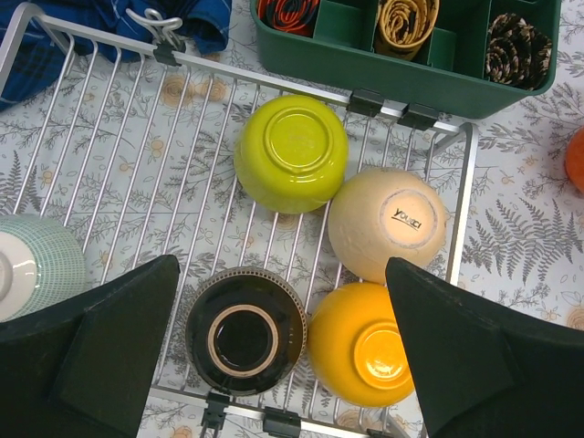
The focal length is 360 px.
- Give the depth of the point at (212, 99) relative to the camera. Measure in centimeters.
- 40.0 cm.
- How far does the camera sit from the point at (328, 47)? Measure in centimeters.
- 33.1 cm.
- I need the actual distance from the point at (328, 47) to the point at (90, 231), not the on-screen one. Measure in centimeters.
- 29.8 cm.
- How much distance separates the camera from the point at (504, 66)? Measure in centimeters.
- 38.7 cm.
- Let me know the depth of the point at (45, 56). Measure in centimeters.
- 35.2 cm.
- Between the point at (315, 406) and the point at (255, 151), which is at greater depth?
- The point at (315, 406).
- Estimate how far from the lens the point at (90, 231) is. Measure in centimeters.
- 36.7 cm.
